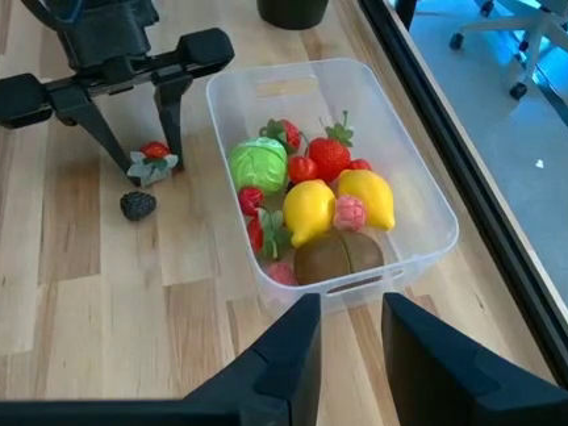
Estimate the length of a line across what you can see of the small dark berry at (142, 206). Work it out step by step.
Real size ≈ 2.5 cm
Edges: (121, 206), (155, 206)
Size in the image = 155 - 121 = 34 px
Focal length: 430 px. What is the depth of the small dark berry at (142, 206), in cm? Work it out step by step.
Distance = focal length · real size / size in the image = 430 · 2.5 / 34 = 31.6 cm
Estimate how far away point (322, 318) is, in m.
0.32
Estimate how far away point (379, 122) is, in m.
0.36
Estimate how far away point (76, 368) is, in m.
0.28
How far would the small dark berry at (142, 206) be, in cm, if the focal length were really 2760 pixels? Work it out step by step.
Distance = focal length · real size / size in the image = 2760 · 2.5 / 34 = 202.9 cm
